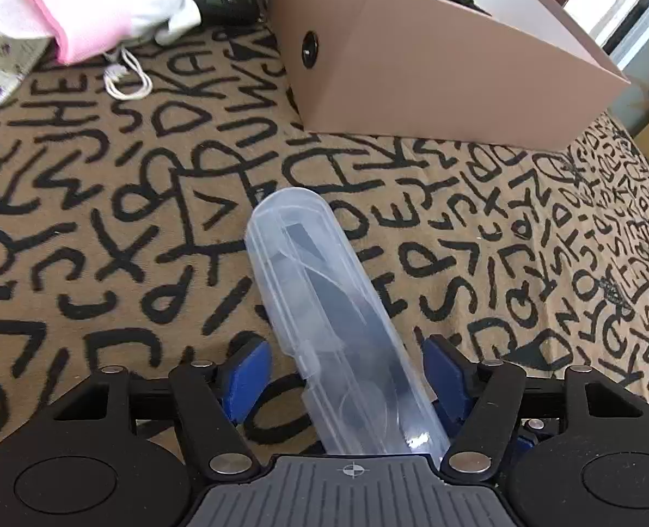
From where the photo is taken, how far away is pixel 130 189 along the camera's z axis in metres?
0.19

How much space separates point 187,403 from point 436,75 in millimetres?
240

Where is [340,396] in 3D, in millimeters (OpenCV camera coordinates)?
(5, 46, 136)

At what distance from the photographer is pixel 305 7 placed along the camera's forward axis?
0.24m

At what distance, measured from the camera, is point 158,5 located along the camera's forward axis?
214 millimetres

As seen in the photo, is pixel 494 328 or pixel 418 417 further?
pixel 494 328

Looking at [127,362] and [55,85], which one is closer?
[127,362]

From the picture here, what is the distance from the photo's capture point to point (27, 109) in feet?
0.62

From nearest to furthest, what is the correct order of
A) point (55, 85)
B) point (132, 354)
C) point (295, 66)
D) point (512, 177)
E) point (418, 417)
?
point (418, 417) → point (132, 354) → point (55, 85) → point (295, 66) → point (512, 177)

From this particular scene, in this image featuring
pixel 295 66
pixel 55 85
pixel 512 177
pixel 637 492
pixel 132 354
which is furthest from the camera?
pixel 512 177

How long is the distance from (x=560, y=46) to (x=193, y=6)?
37.3 centimetres

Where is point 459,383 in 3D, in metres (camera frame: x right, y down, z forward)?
(0.036, 0.033, 0.103)

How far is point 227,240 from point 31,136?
13.9cm

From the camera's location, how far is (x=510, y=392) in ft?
0.27

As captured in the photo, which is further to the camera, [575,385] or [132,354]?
[132,354]

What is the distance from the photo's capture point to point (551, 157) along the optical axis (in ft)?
1.21

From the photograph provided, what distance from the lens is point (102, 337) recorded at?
0.15 meters

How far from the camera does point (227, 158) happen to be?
0.22 m

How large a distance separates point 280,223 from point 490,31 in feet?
0.58

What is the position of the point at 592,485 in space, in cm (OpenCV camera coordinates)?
(4.2, 3.7, 4.8)

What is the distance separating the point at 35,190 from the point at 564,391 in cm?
23.4

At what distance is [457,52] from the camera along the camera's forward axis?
219 mm

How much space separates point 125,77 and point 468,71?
231mm
